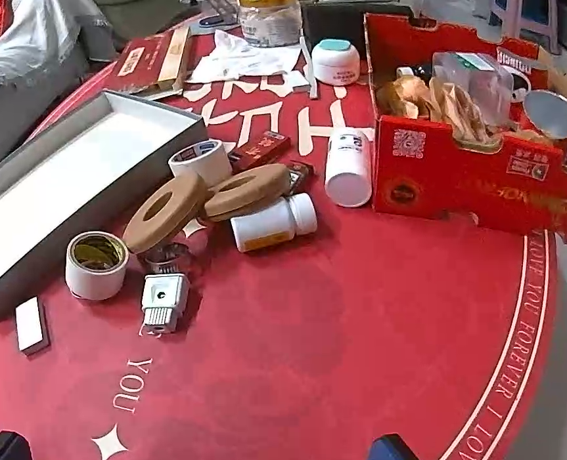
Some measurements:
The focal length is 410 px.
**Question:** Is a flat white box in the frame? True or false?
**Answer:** True

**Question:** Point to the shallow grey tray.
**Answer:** 8,291

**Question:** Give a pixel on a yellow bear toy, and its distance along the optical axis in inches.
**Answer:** I can't find the yellow bear toy in this picture.

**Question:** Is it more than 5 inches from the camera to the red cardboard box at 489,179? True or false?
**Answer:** True

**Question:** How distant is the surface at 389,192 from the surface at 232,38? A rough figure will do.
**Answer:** Approx. 19 inches

